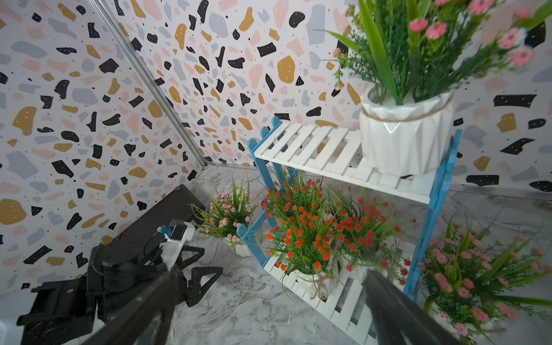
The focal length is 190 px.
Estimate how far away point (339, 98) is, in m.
0.506
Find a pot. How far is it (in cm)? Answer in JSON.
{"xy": [403, 132], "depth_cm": 19.4}
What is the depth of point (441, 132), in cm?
19.3
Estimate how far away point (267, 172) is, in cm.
41.7
